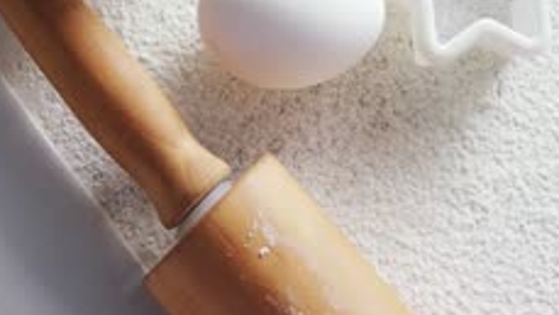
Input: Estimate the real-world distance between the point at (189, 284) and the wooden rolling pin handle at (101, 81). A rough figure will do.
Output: 3 in.
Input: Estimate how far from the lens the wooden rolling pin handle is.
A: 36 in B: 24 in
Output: B
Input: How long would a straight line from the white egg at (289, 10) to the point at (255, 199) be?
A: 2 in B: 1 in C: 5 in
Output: A
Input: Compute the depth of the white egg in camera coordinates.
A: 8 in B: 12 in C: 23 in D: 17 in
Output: C
